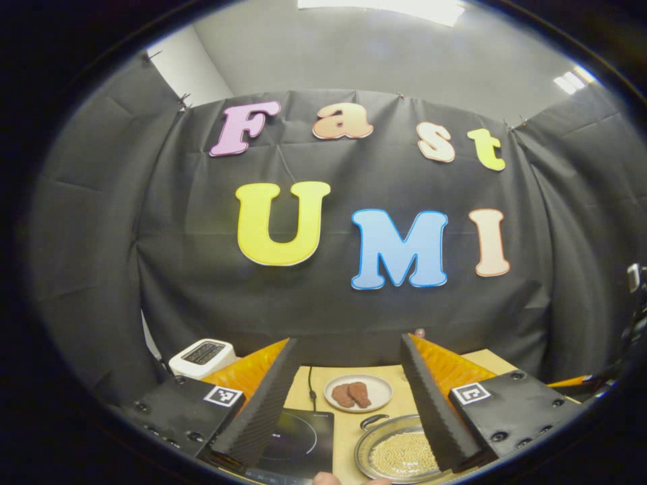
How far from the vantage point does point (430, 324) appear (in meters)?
0.699

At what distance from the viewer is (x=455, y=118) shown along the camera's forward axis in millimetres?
718

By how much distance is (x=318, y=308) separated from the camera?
719 mm

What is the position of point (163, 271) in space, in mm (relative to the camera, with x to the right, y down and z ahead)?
(-693, 135, 731)

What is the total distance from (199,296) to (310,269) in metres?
0.470

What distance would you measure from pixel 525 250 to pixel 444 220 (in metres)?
0.496

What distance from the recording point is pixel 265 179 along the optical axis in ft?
2.405

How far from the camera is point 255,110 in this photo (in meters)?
0.758

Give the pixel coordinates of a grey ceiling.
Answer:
(385, 61)

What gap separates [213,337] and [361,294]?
633 mm

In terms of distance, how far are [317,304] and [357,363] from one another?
32.9cm

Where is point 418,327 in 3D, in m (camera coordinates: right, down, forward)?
(0.355, 0.374, 0.708)

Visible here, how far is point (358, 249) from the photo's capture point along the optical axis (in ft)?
2.358

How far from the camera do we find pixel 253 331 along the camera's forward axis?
2.366ft

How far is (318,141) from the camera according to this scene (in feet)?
2.405
